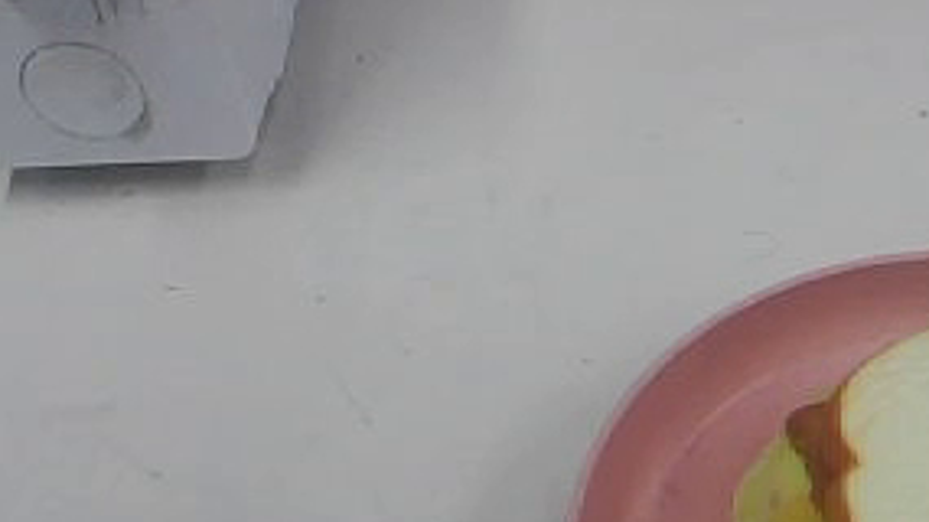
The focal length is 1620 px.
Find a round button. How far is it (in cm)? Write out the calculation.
Location: (83, 89)
Opposite edges: (21, 91), (145, 91)
Size in pixels = 145 - 21 = 124 px
Real size ≈ 3.7 cm
Distance = focal length × real size / size in pixels = 1620 × 3.7 / 124 = 48.3 cm
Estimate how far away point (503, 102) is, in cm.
56.1
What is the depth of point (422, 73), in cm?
57.4
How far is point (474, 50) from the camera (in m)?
0.581
